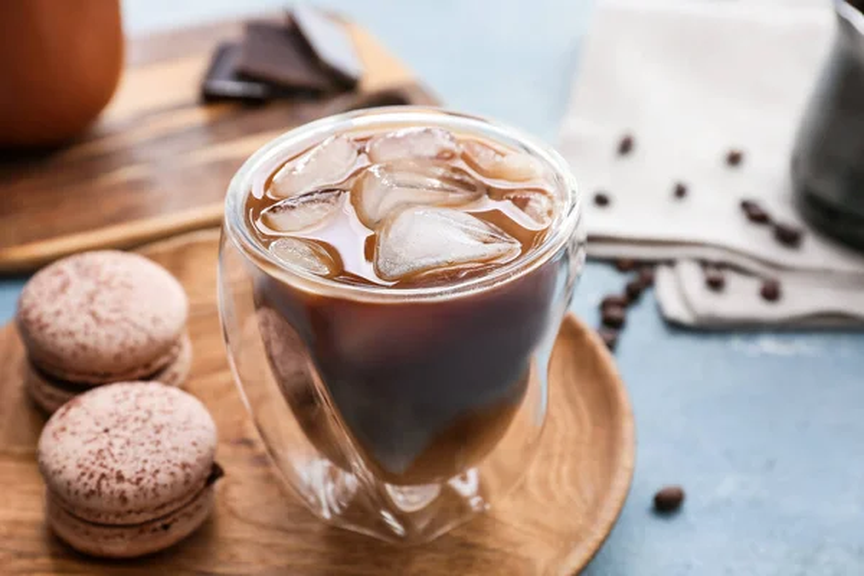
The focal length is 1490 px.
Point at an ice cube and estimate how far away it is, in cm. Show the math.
Pixel: (438, 242)
Endpoints: (376, 245), (514, 239)
Span in the image = √((514 - 376)² + (245 - 239)²) = 138 px
True span ≈ 3.2 cm
Distance = focal length · true span / span in the image = 1490 · 3.2 / 138 = 34.6 cm
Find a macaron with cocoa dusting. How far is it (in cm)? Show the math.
Pixel: (128, 468)
Endpoints: (48, 524), (208, 412)
Span in the image = √((208 - 48)² + (524 - 412)²) = 195 px
True span ≈ 4.8 cm
Distance = focal length · true span / span in the image = 1490 · 4.8 / 195 = 36.7 cm
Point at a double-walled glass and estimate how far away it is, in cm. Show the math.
Pixel: (396, 357)
Endpoints: (388, 111), (405, 539)
Span in the image = √((405 - 388)² + (539 - 111)²) = 428 px
True span ≈ 10.5 cm
Distance = focal length · true span / span in the image = 1490 · 10.5 / 428 = 36.6 cm
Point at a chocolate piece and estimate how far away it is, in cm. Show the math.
Pixel: (282, 58)
Endpoints: (245, 38), (337, 88)
Span in the image = √((337 - 245)² + (88 - 38)²) = 105 px
True span ≈ 4.2 cm
Distance = focal length · true span / span in the image = 1490 · 4.2 / 105 = 59.6 cm
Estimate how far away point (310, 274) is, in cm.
33.7
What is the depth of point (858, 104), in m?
0.473
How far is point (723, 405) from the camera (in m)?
0.444
